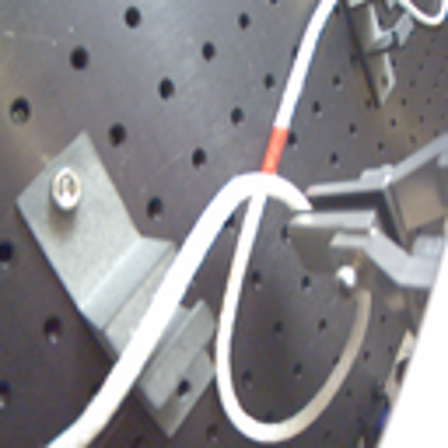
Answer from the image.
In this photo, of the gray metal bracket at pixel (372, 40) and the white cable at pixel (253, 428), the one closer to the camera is the white cable.
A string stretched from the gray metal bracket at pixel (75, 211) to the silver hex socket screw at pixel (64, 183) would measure 0.8 cm.
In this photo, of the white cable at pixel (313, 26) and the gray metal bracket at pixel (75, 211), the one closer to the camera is the gray metal bracket.
